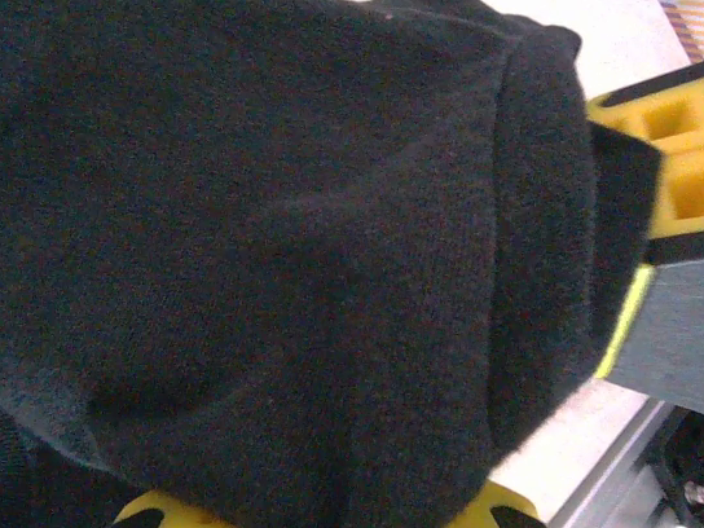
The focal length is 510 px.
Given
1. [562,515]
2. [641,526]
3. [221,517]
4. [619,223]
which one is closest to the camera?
[221,517]

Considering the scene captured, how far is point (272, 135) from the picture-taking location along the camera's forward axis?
0.093 meters

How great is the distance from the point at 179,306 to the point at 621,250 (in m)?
0.071

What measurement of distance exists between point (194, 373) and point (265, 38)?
0.213 feet

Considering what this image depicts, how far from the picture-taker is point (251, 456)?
0.218 feet

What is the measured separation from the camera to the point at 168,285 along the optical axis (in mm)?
81

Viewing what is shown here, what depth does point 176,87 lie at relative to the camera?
96mm

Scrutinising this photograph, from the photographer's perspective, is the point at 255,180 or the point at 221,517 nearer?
the point at 221,517

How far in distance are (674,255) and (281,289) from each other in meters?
0.060

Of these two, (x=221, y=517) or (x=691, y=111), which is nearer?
(x=221, y=517)

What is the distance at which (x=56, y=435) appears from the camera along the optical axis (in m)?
0.080

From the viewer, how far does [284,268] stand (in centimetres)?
7.8

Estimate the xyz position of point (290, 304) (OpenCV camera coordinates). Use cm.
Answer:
(-0.9, 0.6, 7.6)

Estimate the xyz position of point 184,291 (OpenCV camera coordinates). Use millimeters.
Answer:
(-27, 4, 80)

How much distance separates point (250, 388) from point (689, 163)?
8.2cm

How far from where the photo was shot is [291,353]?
73mm

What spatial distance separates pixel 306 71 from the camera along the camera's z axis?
97mm

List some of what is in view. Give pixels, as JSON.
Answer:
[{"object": "t-shirt", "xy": [238, 207]}]
